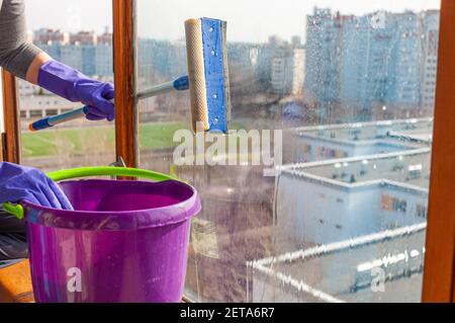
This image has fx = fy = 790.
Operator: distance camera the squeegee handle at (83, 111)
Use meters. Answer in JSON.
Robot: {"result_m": 1.90}
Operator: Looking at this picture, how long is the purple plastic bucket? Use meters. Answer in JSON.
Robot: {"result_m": 0.31}
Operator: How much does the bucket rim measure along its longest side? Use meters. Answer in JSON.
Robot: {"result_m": 0.30}
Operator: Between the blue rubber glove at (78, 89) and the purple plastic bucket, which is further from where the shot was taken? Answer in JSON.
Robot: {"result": "blue rubber glove"}
